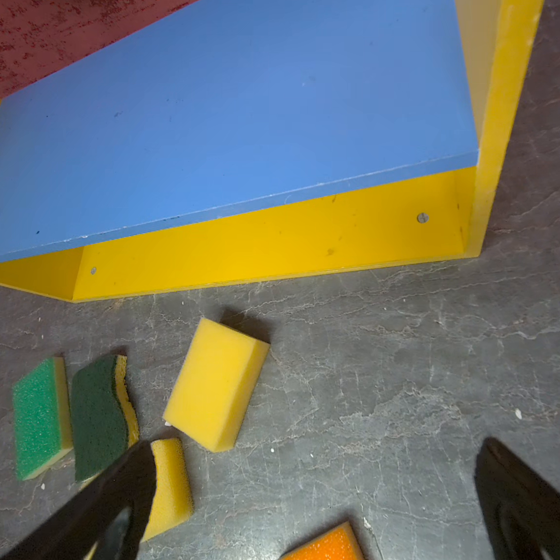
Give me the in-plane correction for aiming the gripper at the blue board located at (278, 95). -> 2.3 centimeters left, 9.0 centimeters up.
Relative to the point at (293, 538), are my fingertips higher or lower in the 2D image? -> Higher.
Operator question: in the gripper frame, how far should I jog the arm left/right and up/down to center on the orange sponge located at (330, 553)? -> 1.4 centimeters right, 19.1 centimeters down.
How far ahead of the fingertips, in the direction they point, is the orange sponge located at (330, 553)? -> Approx. 6.9 centimeters.
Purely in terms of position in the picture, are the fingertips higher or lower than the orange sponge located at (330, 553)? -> Higher.
